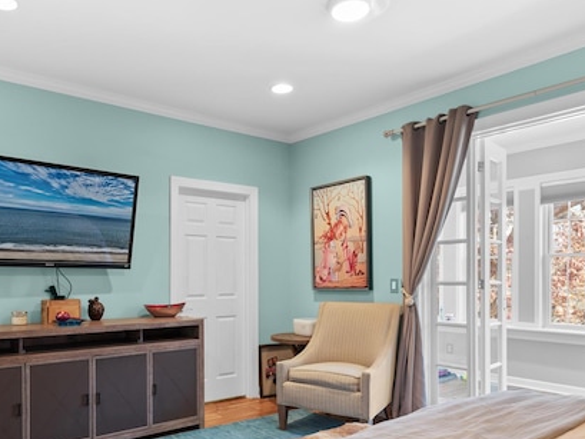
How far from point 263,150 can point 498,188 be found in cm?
220

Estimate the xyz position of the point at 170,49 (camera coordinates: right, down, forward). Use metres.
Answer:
(-0.79, -1.09, 3.27)

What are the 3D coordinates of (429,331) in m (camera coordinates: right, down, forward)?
(1.06, 0.88, 3.93)

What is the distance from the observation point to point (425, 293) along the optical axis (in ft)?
13.1

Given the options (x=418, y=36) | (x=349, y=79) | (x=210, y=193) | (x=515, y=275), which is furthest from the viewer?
(x=515, y=275)

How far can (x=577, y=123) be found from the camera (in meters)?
4.98

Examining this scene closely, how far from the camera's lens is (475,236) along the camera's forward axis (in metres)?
3.75

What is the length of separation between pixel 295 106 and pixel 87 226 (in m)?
2.03

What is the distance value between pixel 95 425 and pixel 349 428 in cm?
190

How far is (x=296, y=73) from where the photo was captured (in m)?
3.76

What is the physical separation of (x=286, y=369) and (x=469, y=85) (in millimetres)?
2508

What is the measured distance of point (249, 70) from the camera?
3.67 m

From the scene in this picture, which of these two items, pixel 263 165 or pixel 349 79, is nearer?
pixel 349 79

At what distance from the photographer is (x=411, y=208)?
3.96 m

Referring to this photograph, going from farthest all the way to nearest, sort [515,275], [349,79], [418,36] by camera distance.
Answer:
[515,275] → [349,79] → [418,36]

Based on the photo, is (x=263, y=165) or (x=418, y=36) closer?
(x=418, y=36)

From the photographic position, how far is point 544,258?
5591 mm

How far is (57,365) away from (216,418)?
1.51 m

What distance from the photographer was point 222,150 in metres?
4.76

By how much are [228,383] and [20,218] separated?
2467 mm

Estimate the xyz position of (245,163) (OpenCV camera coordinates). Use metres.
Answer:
(-0.47, -0.54, 4.93)

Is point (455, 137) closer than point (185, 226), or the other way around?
point (455, 137)

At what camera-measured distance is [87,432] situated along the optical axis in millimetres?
3143
